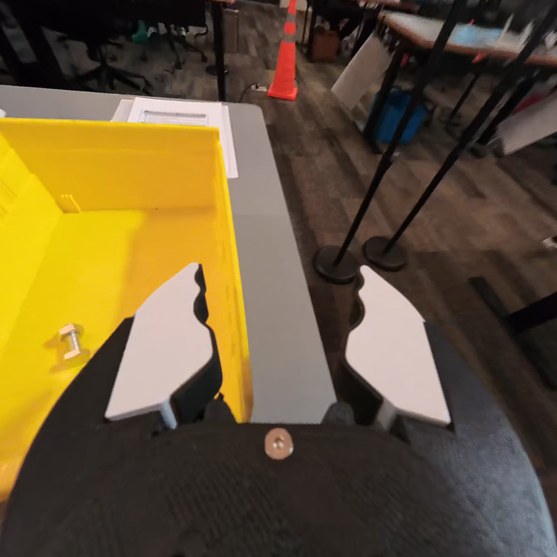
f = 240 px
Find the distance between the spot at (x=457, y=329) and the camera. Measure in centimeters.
111.4 cm

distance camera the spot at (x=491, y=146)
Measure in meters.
2.329 m

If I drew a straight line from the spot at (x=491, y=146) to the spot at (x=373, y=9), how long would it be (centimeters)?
263.0 cm

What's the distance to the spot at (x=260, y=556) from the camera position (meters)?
0.037 m

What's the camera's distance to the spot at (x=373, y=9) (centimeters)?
321.2 cm

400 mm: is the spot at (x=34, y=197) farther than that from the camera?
no

